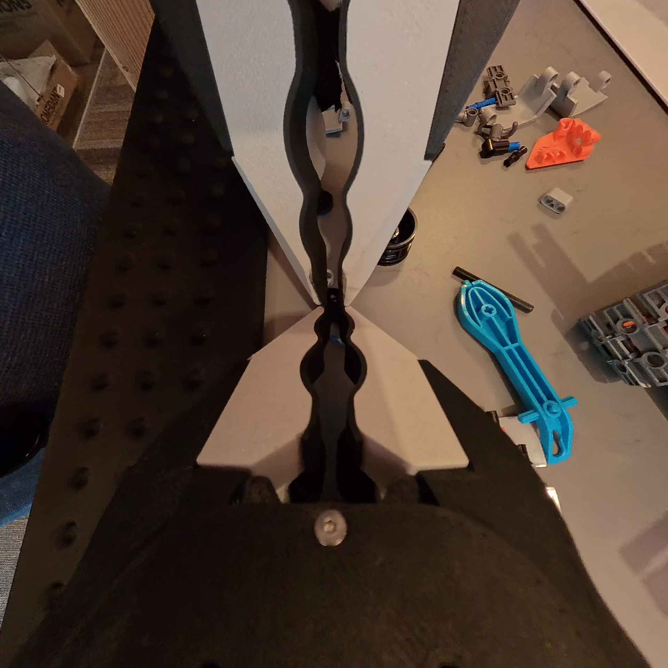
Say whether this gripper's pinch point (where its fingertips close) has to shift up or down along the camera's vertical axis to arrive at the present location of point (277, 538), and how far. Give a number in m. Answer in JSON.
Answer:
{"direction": "down", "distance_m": 0.050}

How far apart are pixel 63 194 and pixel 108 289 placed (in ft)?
0.21

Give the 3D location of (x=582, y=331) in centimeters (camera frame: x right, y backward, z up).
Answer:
(13.6, -15.3, 0.1)

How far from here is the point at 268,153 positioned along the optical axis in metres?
0.09

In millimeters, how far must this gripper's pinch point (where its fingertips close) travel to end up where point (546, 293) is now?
122

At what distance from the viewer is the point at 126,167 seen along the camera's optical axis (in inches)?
6.96

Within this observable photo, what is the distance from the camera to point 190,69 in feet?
0.26

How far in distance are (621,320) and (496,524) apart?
12.5 cm

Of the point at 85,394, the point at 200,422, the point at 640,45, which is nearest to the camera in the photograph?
the point at 200,422

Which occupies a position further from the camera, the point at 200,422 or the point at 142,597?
the point at 200,422

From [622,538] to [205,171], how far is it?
0.29 m

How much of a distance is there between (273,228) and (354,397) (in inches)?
2.74

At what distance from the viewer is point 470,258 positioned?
0.557ft

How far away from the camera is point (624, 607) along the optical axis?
0.12m

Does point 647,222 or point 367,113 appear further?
point 647,222

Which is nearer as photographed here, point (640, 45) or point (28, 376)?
point (28, 376)

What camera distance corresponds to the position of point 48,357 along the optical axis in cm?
14.8

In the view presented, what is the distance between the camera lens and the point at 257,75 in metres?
0.08

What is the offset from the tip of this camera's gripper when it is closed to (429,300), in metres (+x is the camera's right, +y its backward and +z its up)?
(0.055, -0.011, 0.005)

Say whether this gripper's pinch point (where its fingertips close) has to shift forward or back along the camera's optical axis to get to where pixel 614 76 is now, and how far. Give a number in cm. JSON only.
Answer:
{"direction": "forward", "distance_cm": 5.2}

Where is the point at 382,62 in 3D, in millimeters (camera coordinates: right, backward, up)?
(12, -70, 68)

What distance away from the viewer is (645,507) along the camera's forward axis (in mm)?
128

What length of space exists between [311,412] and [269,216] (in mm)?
71

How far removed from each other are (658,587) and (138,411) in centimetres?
24.2

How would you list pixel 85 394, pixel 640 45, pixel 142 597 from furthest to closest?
pixel 640 45, pixel 85 394, pixel 142 597

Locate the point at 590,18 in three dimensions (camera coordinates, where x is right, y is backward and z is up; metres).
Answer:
(0.204, -0.223, 0.251)

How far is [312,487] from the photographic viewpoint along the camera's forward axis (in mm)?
137
